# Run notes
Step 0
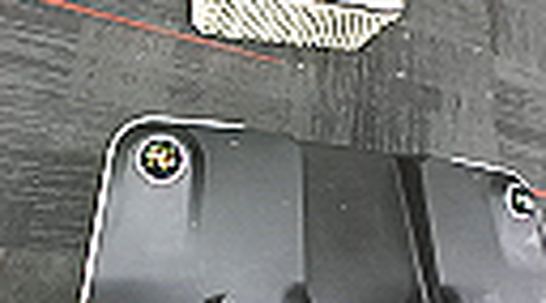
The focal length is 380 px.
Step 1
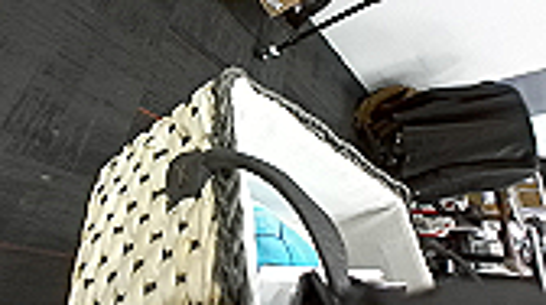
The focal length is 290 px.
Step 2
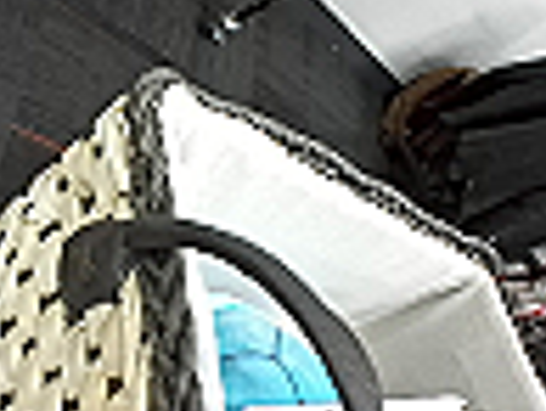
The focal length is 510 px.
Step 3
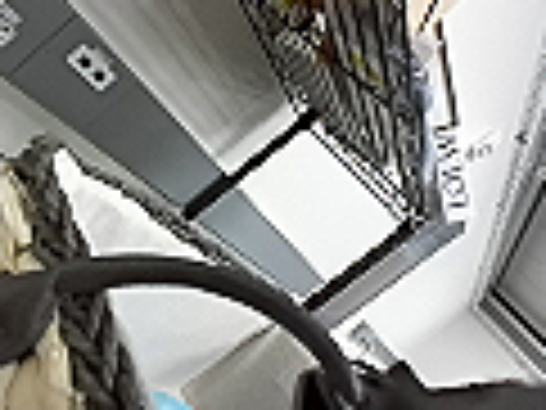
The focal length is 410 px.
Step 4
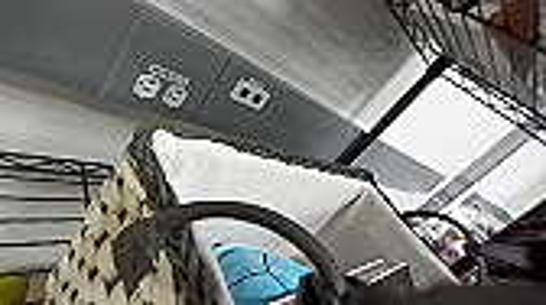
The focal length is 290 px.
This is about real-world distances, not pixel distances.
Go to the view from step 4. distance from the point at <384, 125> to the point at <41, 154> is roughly 0.671 metres
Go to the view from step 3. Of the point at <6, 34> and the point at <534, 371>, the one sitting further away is the point at <534, 371>.
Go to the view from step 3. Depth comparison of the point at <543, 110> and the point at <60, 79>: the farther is the point at <543, 110>.
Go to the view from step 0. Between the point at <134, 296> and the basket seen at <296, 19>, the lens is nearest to the point at <134, 296>.
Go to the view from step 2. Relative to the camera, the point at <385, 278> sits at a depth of 0.422 metres.
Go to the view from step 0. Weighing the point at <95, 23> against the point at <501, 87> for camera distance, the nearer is the point at <95, 23>.
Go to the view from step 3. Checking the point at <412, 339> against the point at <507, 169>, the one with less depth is the point at <507, 169>.
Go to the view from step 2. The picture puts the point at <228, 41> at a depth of 1.527 metres.
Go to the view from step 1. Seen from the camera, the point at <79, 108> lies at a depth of 0.763 metres.
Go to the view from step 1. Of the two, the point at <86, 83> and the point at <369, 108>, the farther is the point at <369, 108>.
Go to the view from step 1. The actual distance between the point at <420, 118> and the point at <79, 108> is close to 1.577 metres.
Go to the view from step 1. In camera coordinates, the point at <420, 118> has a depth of 1.601 metres.
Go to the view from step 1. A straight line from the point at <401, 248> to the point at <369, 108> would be 1.779 metres long.
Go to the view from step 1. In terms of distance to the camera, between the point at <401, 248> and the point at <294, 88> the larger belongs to the point at <294, 88>.
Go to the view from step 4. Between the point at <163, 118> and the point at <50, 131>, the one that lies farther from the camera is the point at <163, 118>.
